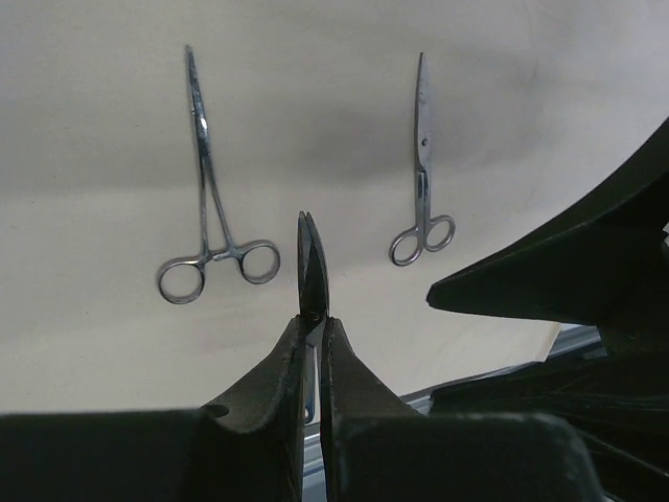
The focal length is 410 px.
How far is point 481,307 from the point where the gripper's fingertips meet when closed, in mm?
82

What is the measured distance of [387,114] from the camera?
21.4 cm

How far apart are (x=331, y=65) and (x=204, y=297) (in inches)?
5.45

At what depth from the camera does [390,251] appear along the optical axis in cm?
27.3

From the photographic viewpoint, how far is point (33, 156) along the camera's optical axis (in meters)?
0.154

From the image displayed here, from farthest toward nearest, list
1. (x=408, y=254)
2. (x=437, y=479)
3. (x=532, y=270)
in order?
1. (x=408, y=254)
2. (x=532, y=270)
3. (x=437, y=479)

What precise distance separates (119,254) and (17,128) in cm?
6.5

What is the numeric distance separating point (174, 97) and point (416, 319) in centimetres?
24.2

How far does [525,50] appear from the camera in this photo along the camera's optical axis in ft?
0.751

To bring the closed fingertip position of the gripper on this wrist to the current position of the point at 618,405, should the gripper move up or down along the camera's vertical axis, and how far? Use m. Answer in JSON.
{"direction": "down", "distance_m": 0.018}

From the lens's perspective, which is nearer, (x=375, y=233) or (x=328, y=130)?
(x=328, y=130)

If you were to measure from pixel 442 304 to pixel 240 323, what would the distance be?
0.126 metres

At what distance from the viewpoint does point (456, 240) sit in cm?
29.8

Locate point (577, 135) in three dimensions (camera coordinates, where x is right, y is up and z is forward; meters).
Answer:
(0.171, 0.086, 0.292)

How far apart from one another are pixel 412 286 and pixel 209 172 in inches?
6.88

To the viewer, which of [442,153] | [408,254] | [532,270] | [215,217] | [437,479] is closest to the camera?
[437,479]

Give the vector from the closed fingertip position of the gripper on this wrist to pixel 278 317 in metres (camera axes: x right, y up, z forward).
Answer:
(-0.032, -0.016, 0.114)

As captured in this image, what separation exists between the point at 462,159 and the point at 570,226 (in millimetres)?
113

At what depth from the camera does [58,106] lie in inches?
5.87

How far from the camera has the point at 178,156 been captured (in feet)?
0.585

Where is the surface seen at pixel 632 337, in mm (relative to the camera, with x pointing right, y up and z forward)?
(116, -33, 160)

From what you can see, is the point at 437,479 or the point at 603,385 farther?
the point at 603,385

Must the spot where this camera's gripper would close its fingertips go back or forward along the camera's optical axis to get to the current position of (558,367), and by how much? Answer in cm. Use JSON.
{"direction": "back", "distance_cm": 2.1}

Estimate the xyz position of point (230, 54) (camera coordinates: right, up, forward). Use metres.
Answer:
(-0.045, 0.081, 0.165)

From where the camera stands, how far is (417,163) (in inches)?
9.47

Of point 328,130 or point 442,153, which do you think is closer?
point 328,130

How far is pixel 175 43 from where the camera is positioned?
0.154 meters
